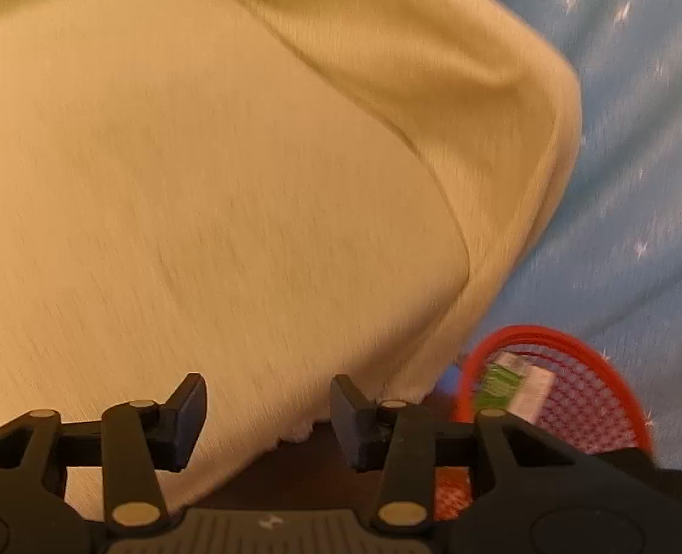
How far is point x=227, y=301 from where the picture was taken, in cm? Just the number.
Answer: 30.7
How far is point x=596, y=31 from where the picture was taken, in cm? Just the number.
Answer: 39.3
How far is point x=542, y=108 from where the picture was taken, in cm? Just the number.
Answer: 33.2
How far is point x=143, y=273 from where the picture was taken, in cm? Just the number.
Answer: 29.1
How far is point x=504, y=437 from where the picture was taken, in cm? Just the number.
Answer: 8.6
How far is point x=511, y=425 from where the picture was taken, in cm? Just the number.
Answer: 9.0
